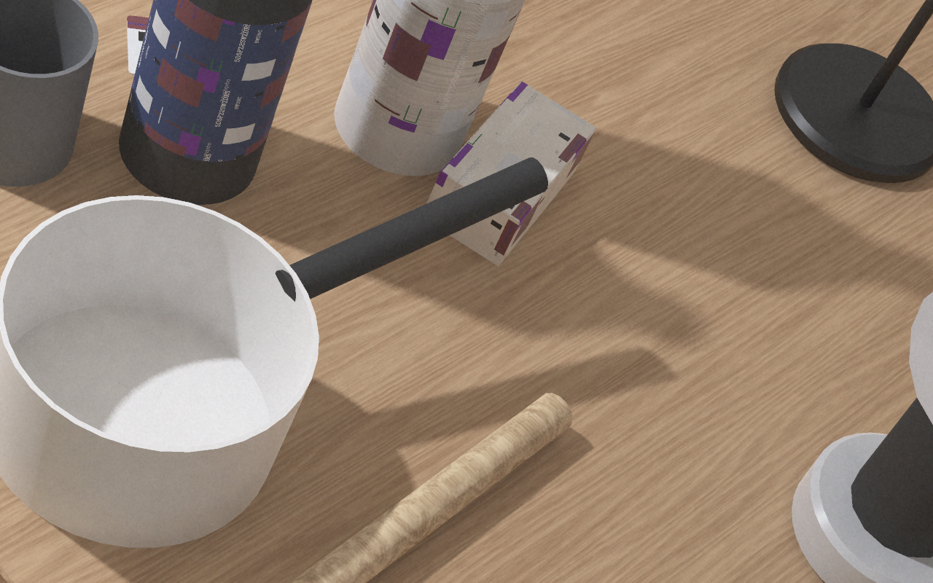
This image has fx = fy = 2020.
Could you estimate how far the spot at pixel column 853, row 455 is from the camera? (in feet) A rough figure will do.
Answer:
4
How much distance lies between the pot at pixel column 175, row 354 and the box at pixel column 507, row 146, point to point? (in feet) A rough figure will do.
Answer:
1
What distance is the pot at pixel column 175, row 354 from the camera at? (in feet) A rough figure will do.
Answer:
4
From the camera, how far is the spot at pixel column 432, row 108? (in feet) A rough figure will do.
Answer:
4
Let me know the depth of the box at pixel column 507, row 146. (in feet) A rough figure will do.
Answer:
4
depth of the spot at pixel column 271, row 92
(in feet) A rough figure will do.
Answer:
4
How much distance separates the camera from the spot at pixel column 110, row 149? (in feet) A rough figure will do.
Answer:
4
